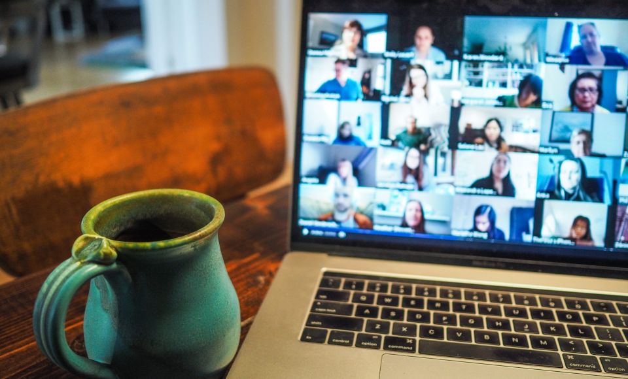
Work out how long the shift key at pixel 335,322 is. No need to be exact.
4 cm

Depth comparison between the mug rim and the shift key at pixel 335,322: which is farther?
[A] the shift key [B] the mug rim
[A] the shift key

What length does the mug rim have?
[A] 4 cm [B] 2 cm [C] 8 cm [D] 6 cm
[C] 8 cm

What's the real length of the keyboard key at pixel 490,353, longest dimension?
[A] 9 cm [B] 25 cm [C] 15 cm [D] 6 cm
[A] 9 cm

